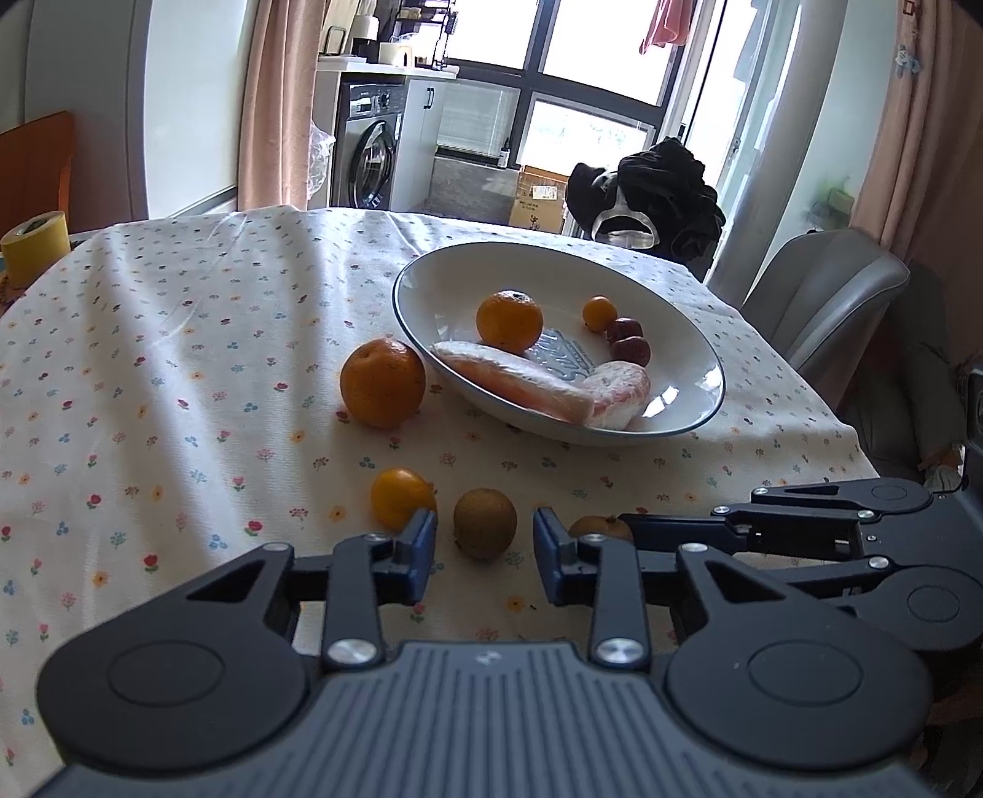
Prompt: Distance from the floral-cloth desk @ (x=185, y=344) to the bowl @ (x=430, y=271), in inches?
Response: 6.5 in

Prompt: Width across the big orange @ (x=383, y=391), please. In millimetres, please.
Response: 40 mm

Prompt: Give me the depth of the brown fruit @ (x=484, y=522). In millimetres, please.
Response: 169 mm

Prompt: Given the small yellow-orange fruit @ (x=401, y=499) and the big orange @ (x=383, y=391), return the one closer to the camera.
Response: The small yellow-orange fruit

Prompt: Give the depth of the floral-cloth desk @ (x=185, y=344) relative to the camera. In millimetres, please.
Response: 232 mm

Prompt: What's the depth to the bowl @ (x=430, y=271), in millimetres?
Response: 285 mm

